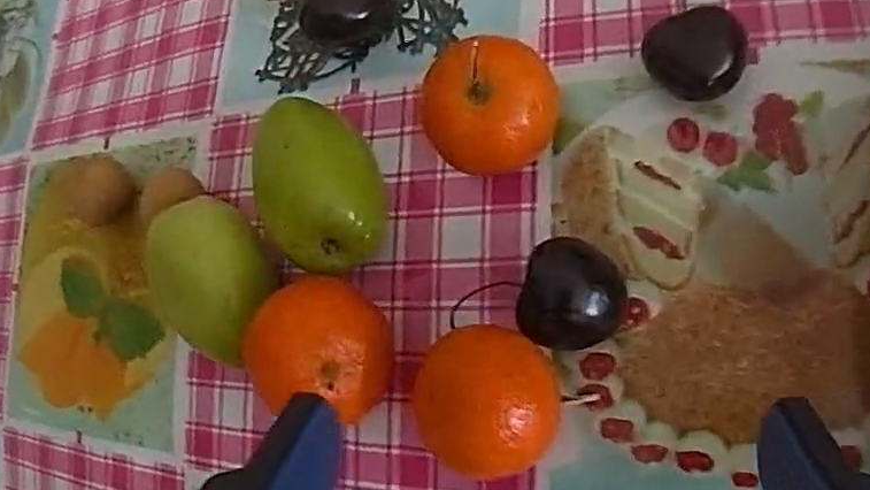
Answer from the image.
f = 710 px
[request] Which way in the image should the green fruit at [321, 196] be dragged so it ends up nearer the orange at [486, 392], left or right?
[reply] right
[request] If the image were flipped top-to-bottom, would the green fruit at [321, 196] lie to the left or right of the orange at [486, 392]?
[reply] left
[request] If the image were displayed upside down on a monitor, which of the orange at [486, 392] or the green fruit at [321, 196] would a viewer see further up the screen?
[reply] the orange
